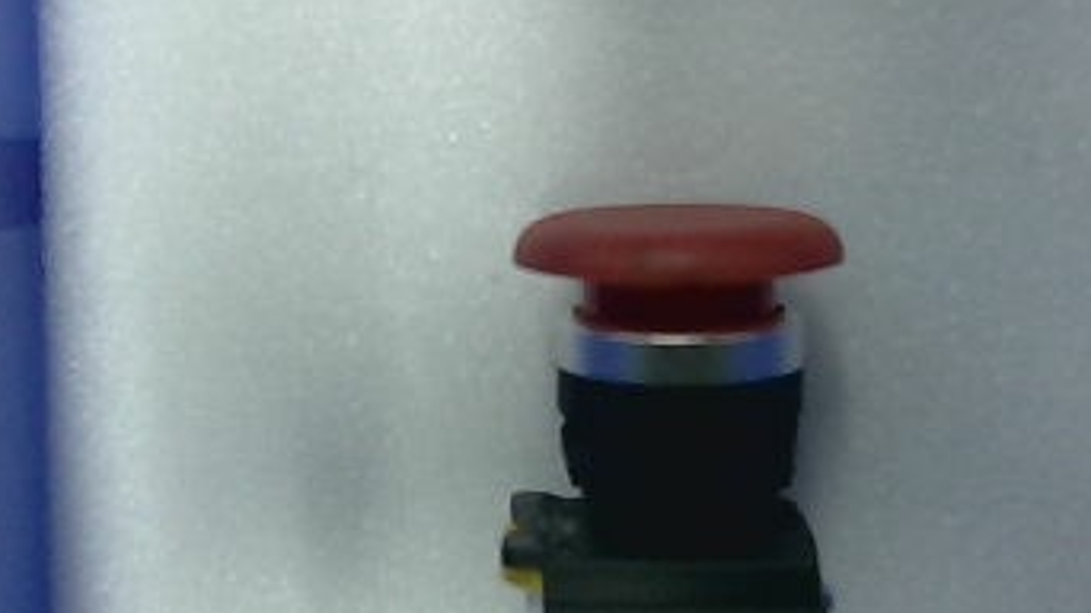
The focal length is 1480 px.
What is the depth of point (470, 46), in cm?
20.1
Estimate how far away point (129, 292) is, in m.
0.207
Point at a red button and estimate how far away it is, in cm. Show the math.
Location: (658, 266)
Edges: (534, 268), (815, 268)
Apparent size = 815 − 534 = 281 px
Actual size ≈ 3.3 cm
Depth = focal length × actual size ÷ apparent size = 1480 × 3.3 ÷ 281 = 17.4 cm
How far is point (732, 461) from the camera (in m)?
0.175
